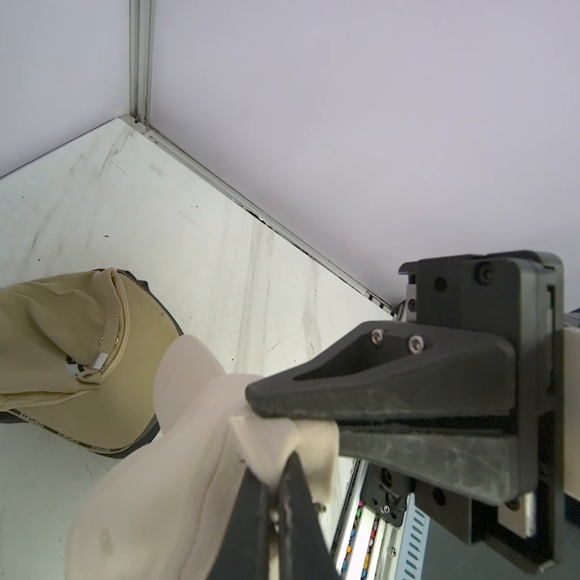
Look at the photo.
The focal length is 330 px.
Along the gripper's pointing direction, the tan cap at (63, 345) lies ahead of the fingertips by 26 cm.
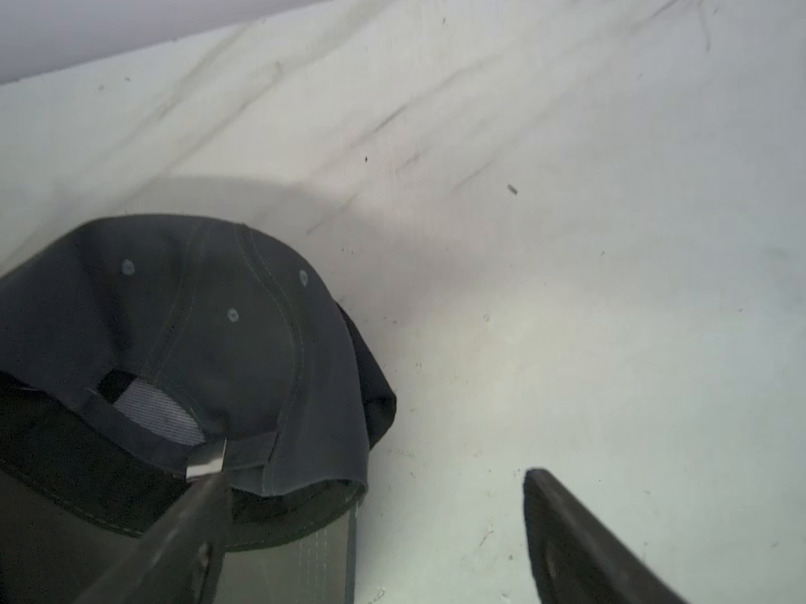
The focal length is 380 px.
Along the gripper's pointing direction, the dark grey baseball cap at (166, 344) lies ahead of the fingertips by 12 cm.
